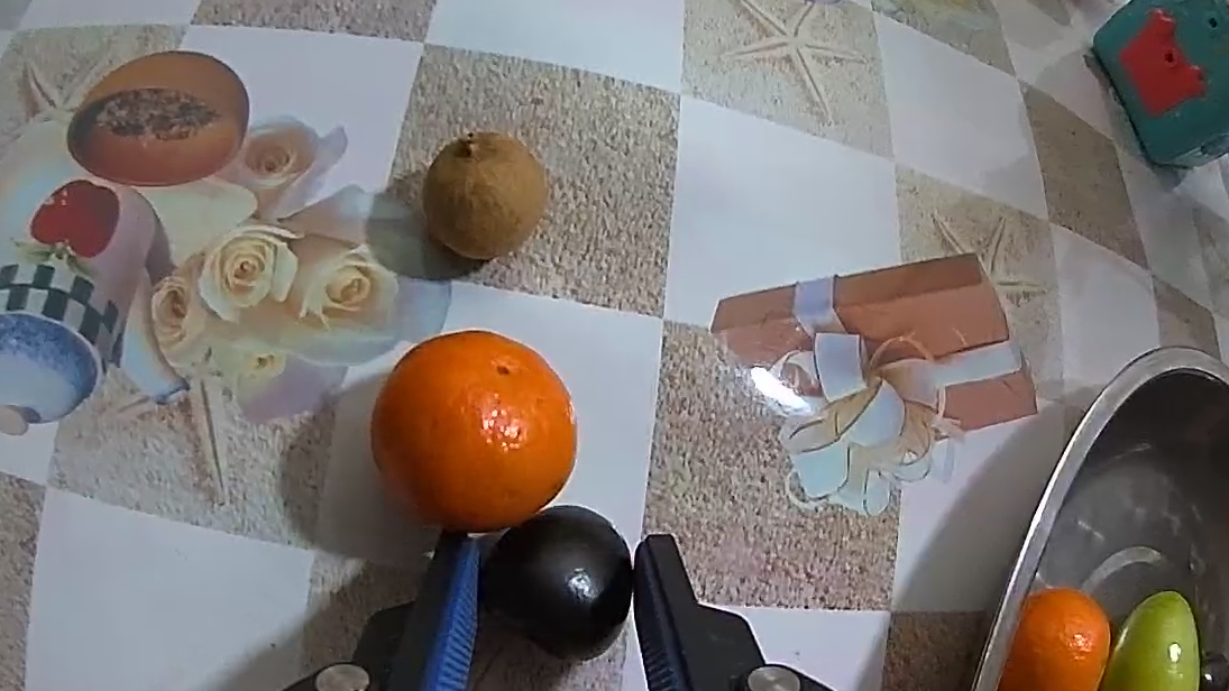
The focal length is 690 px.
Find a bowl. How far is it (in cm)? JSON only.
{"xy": [1112, 540], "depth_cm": 16.2}
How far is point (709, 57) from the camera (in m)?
0.17
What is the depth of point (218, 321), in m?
0.14
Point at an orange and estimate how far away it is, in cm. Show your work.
Position in the image: (470, 433)
Edge pixels: (404, 357), (545, 504)
Apparent size = sqrt((545 - 404)**2 + (504 - 357)**2) = 204 px
Real size ~ 3.5 cm
Distance from the camera = focal length * real size / apparent size = 690 * 3.5 / 204 = 11.8 cm
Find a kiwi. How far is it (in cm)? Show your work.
Position in the image: (483, 185)
Edge pixels: (454, 252), (512, 137)
Apparent size = sqrt((512 - 454)**2 + (252 - 137)**2) = 129 px
Real size ~ 2.6 cm
Distance from the camera = focal length * real size / apparent size = 690 * 2.6 / 129 = 13.9 cm
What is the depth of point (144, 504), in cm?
12.7
